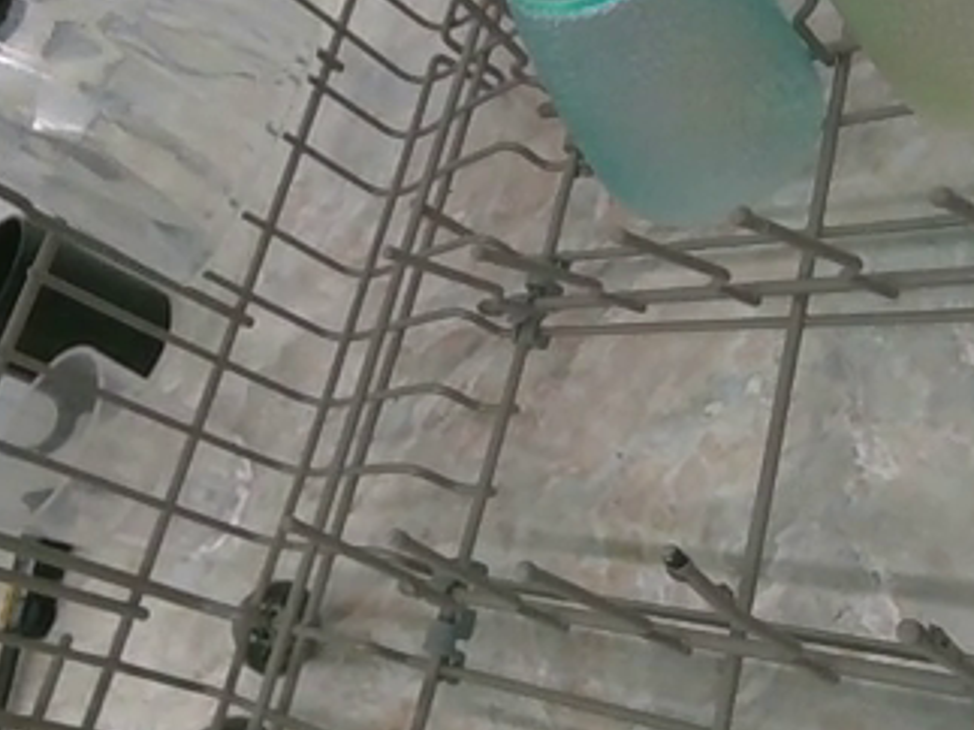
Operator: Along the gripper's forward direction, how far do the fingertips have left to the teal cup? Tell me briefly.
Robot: 22.8 cm.
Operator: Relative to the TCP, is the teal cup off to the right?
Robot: yes
